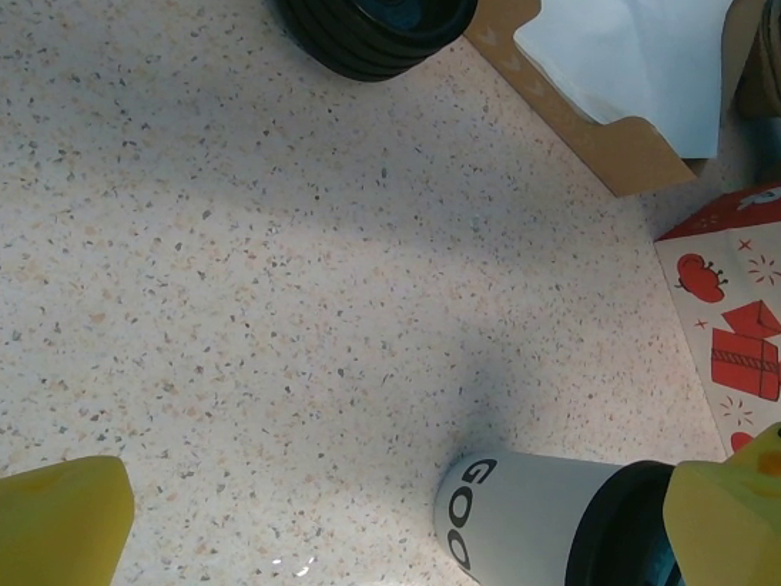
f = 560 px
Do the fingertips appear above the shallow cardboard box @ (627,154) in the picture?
No.
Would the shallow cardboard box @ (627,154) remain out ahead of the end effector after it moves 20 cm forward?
Yes
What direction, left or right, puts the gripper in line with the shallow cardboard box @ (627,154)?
Should be right.
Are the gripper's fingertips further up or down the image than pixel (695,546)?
In the image, the gripper's fingertips appear further up.
